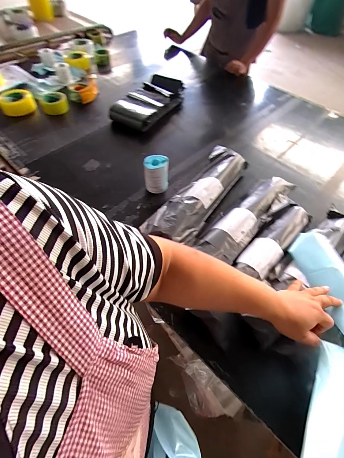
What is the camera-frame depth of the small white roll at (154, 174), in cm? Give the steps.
Edge pixels: (155, 154), (155, 194)
Actual span across the line of sight ≈ 12.0 cm
Span in the image = 194 - 154 = 40 px
Focal length ≈ 230 px
Depth = focal length · actual span / span in the image = 230 · 12.0 / 40 = 69.0 cm
